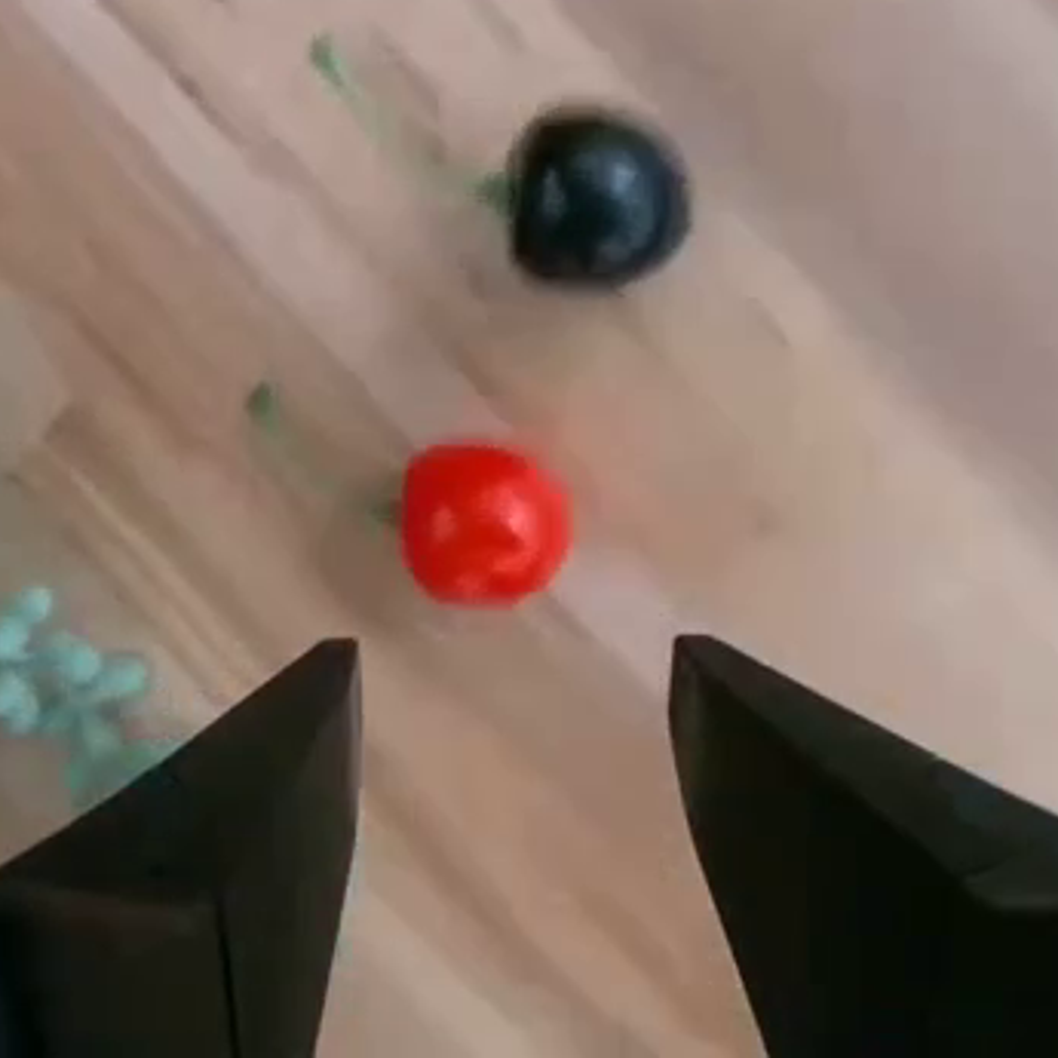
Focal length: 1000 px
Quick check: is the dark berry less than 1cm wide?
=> No.
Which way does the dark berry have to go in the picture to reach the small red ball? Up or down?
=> Down.
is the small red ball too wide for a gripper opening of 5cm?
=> No.
